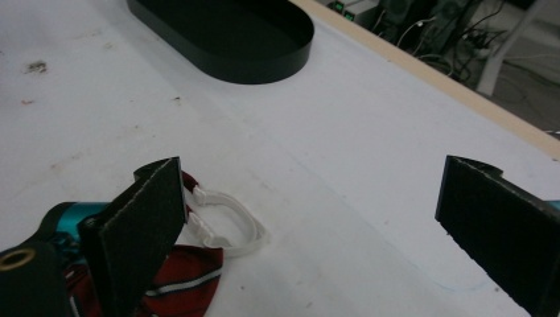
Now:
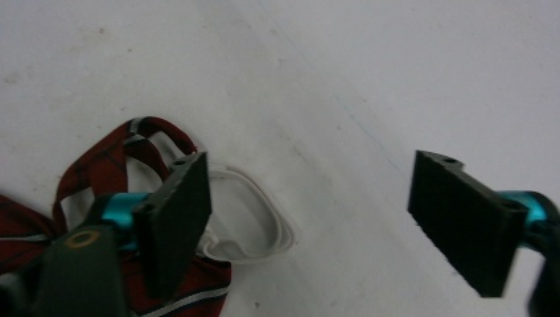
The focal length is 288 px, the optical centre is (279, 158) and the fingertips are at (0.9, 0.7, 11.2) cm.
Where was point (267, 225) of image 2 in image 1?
[247, 232]
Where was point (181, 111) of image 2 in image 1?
[187, 166]
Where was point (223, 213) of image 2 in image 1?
[216, 226]
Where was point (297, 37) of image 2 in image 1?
[260, 123]
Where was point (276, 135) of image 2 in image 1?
[250, 177]
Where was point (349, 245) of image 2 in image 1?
[306, 241]
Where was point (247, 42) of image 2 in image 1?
[229, 127]
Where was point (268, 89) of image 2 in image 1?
[243, 151]
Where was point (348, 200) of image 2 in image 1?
[302, 213]
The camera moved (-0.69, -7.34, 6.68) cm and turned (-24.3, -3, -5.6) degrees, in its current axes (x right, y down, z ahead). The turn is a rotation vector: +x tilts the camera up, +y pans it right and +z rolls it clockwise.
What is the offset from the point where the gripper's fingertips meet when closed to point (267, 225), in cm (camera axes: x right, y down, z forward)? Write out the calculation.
Same point in image 1: (247, 232)
Lens distortion: small
Corrected for the turn = (247, 232) rotated by (24.3, 3, 5.6) degrees = (262, 105)
Shift in y = 105 - 225 = -120 px
Pixels from centre = 105 - 158 = -53 px
Depth = (focal length * move down - pixels from centre * move ahead) / shift = (288 * (-7.34) - (-53) * 6.68) / (-120) = (-2113.92 - (-354.04)) / (-120) = -1759.88 / (-120) = 14.7 cm
Right of the camera = (x - centre x) * depth / focal length = (267 - 279) * 14.7 / 288 = -0.6 cm
Down from the camera = (y - centre y) * depth / focal length = (225 - 158) * 14.7 / 288 = 3.4 cm
From the fingertips = (right, down, depth) - fingertips = (-0.6, 3.4, 14.7) - (0.9, 0.7, 11.2) = (-1.5, 2.7, 3.5) cm
Would closing now pinch that exact spot? no
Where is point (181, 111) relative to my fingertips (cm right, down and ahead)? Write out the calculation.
Same point in image 1: (187, 166)
Lens distortion: small
Corrected for the turn = (187, 166) rotated by (24.3, 3, 5.6) degrees = (202, 29)
Shift in y = 29 - 111 = -82 px
Pixels from centre = 29 - 158 = -129 px
Depth = (focal length * move down - pixels from centre * move ahead) / shift = (288 * (-7.34) - (-129) * 6.68) / (-82) = (-2113.92 - (-861.72)) / (-82) = -1252.2 / (-82) = 15.3 cm
Right of the camera = (x - centre x) * depth / focal length = (181 - 279) * 15.3 / 288 = -5.2 cm
Down from the camera = (y - centre y) * depth / focal length = (111 - 158) * 15.3 / 288 = -2.5 cm
From the fingertips = (right, down, depth) - fingertips = (-5.2, -2.5, 15.3) - (0.9, 0.7, 11.2) = (-6.1, -3.2, 4.1) cm
Would closing now pinch that exact spot? no
